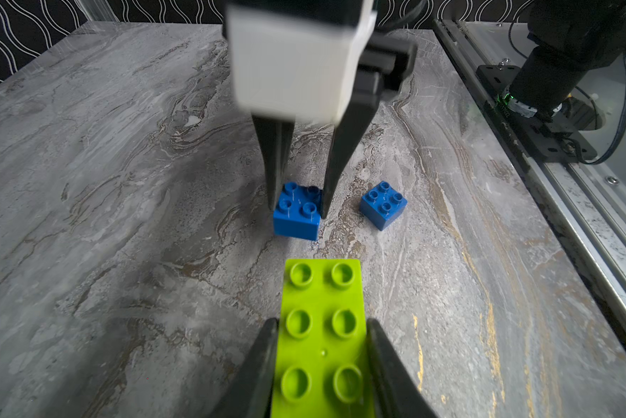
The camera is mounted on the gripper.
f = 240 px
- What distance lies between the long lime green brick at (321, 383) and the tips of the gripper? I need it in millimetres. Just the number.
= 20
